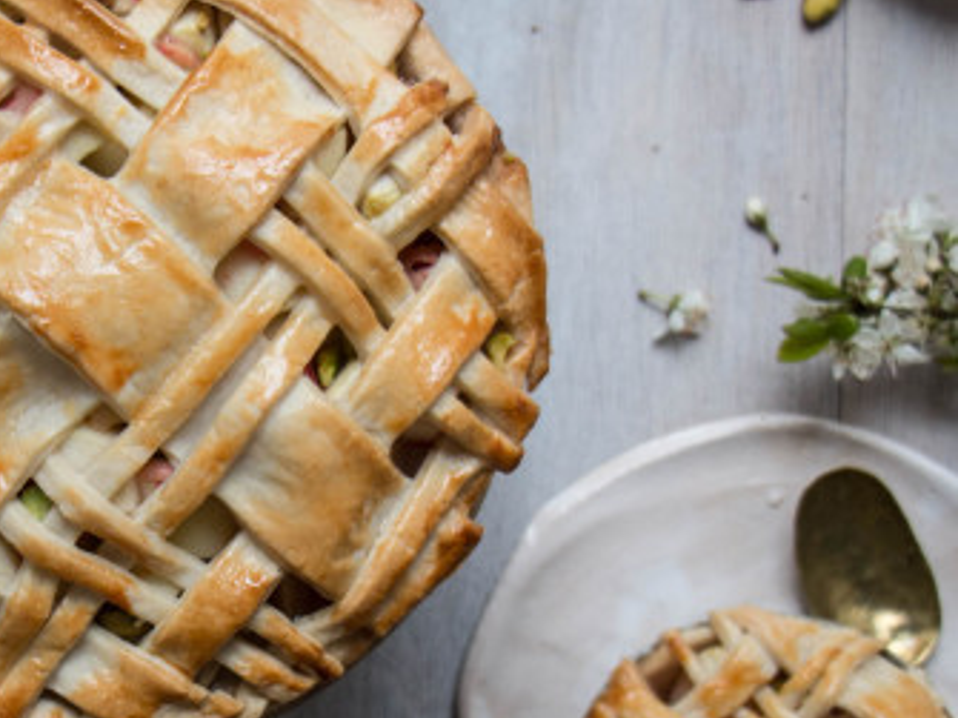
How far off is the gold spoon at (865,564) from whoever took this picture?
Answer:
It's roughly 79.5 centimetres from the lens.
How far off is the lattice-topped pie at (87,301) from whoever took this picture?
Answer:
It's roughly 63.2 centimetres from the lens.
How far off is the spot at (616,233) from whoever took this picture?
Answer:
It's roughly 81.5 centimetres from the lens.
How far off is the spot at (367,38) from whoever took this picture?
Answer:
It's roughly 66.1 centimetres from the lens.
